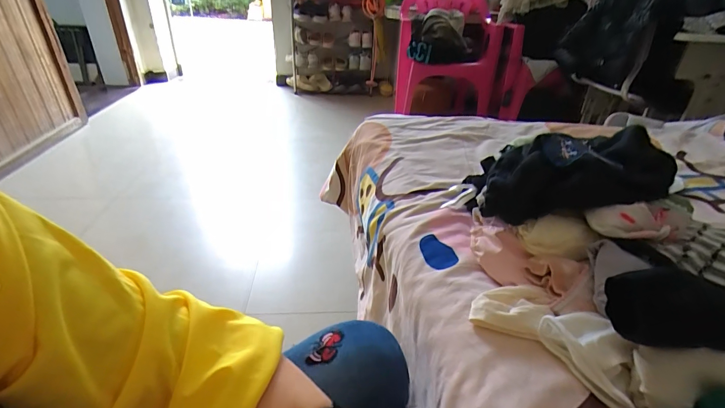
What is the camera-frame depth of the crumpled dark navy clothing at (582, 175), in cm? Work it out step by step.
Opposite edges: (476, 193), (674, 158)
Actual span parallel to the image plane ≈ 22.3 cm
Apparent span = sqrt((674 - 476)^2 + (193 - 158)^2) = 201 px
Focal length ≈ 360 px
Depth = focal length * actual span / apparent span = 360 * 22.3 / 201 = 39.9 cm
